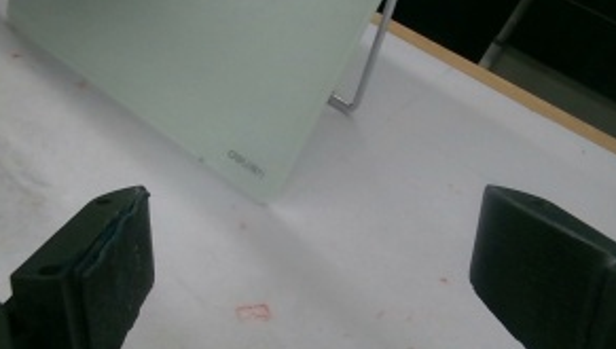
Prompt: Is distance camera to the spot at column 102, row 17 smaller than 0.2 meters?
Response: no

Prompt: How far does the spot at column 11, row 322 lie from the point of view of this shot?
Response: about 0.061 meters

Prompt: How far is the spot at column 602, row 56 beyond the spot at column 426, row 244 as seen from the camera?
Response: about 1.324 meters

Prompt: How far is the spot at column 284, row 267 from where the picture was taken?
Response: about 0.204 meters

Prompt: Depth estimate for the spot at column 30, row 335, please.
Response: about 0.062 meters

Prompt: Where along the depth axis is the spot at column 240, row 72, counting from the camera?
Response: about 0.220 meters

